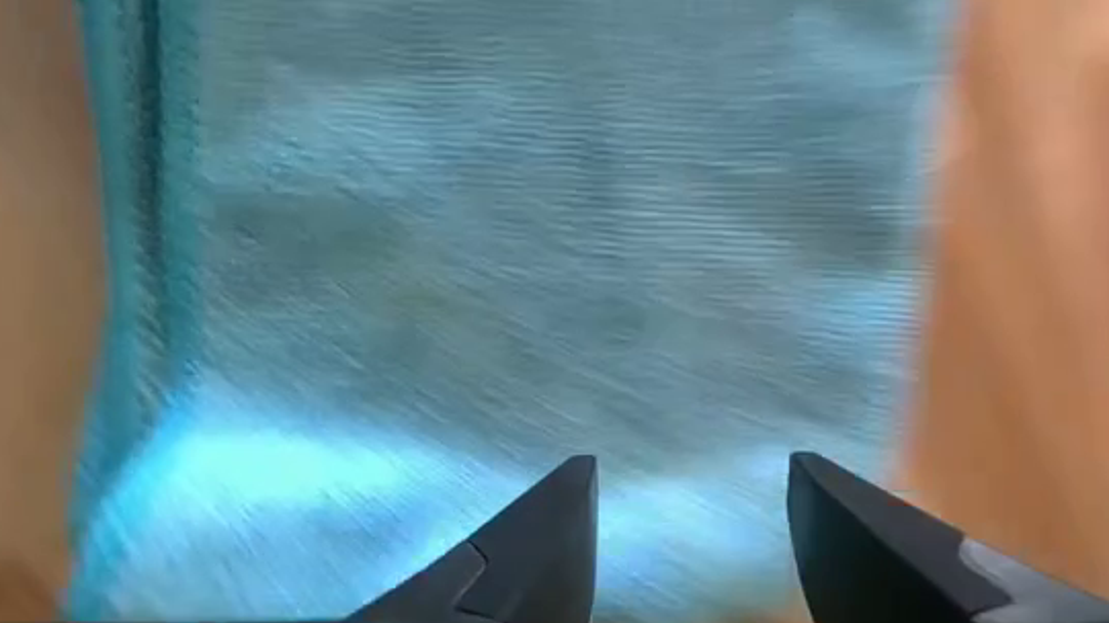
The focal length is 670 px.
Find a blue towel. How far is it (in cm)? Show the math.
Location: (517, 226)
Edge pixels: (111, 307), (913, 323)
Apparent size = sqrt((913 - 111)^2 + (323 - 307)^2) = 802 px
Physical size ≈ 16.3 cm
Distance = focal length * physical size / apparent size = 670 * 16.3 / 802 = 13.6 cm
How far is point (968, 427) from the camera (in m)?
0.160
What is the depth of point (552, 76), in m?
0.132
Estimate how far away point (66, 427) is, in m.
0.120
